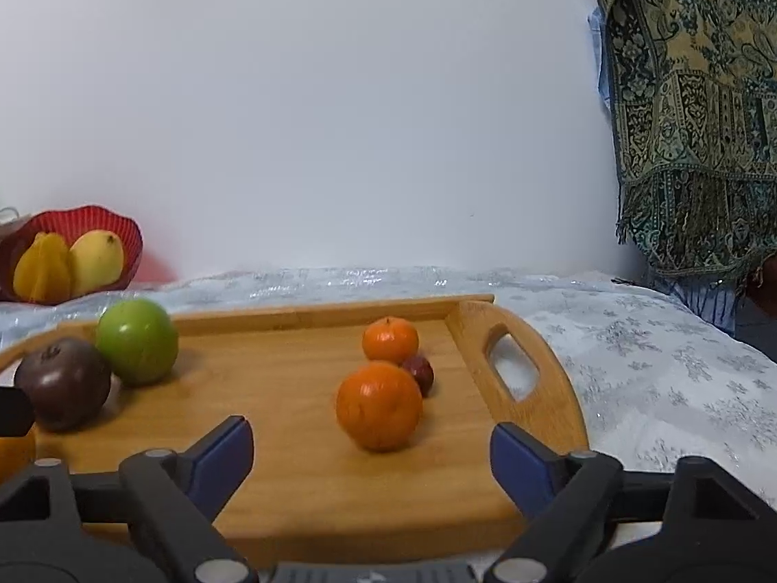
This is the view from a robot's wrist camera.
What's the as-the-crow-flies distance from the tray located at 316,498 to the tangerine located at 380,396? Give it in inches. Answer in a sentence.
The segment joining the tray located at 316,498 and the tangerine located at 380,396 has a length of 2.2 inches.

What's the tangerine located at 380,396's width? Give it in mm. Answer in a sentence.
For the tangerine located at 380,396, the width is 42 millimetres.

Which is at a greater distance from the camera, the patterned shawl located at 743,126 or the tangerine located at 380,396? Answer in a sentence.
Comparing how far the patterned shawl located at 743,126 and the tangerine located at 380,396 are from the camera, the farther is the patterned shawl.

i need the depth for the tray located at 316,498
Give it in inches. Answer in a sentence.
The camera is separated from the tray located at 316,498 by 8.5 inches.

